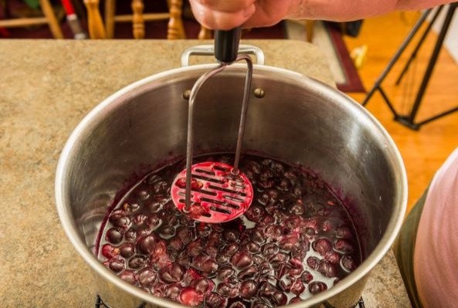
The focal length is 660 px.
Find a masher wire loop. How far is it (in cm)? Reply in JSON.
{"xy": [191, 120], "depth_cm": 67.8}
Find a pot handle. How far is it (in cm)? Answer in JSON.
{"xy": [212, 52], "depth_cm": 74.6}
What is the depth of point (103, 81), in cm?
96.0
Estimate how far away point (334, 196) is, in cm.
82.1
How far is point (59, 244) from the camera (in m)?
0.766
